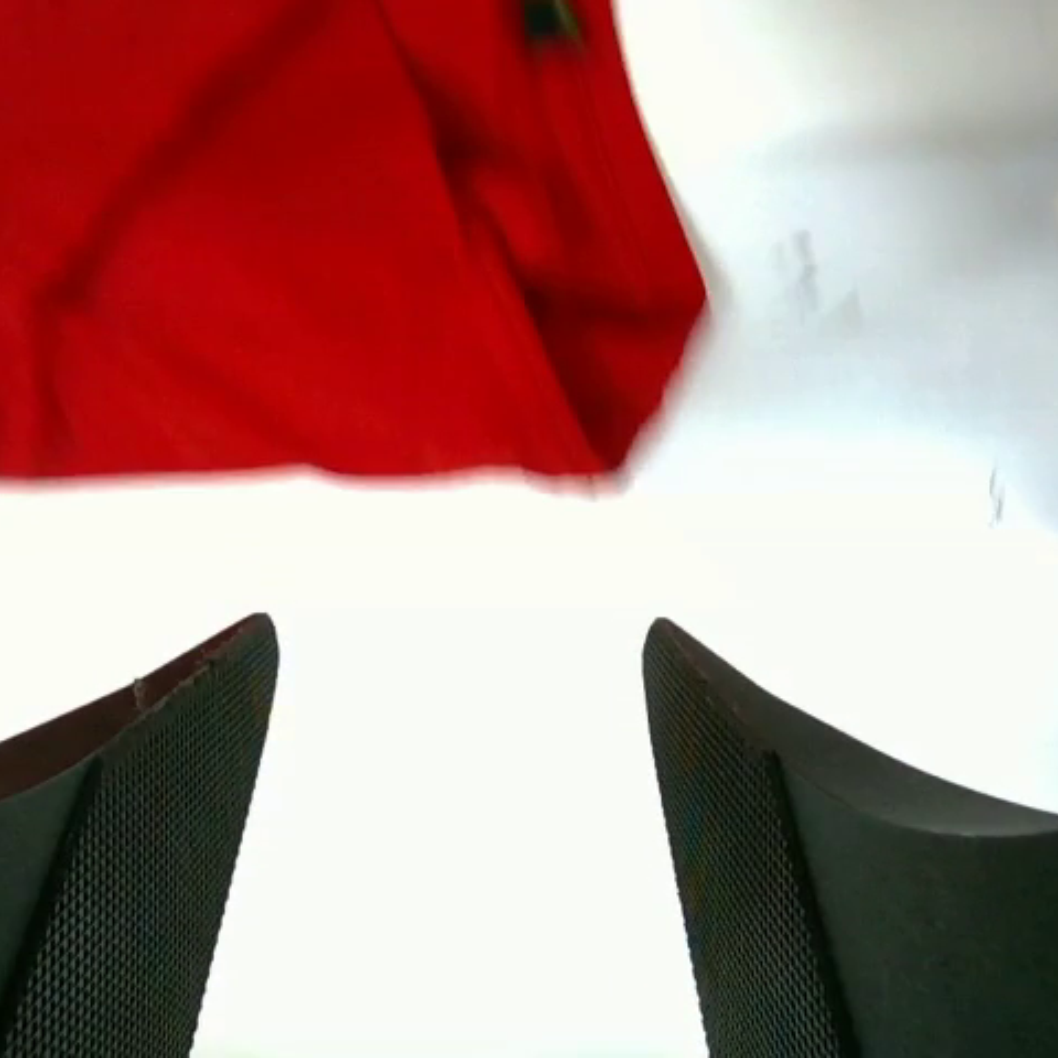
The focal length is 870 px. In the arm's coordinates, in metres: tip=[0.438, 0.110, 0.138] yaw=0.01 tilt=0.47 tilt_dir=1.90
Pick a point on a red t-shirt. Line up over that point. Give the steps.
Red t-shirt: at (208, 221)
Going straight down, the gripper lands at: (536, 428)
Offset right in the image ≈ -0.089 m
Offset up in the image ≈ 0.057 m
Image right, in the arm's axes = (cos(yaw), sin(yaw)) = (cos(0.01), sin(0.01)) = (1.000, 0.010)
Image up, in the arm's axes = (-sin(yaw), cos(yaw)) = (-0.010, 1.000)
Move = offset right × image right + offset up × image up = -0.089 × (1.000, 0.010) + 0.057 × (-0.010, 1.000) = (-0.090, 0.056) m
Goal = tip + move = (0.438, 0.110) + (-0.090, 0.056) = (0.348, 0.166) m
Distance to move = √((-0.090)² + 0.056²) = 0.106 m
Lined up already (within 0.02 m)? 0.106 ≥ 0.02, so no
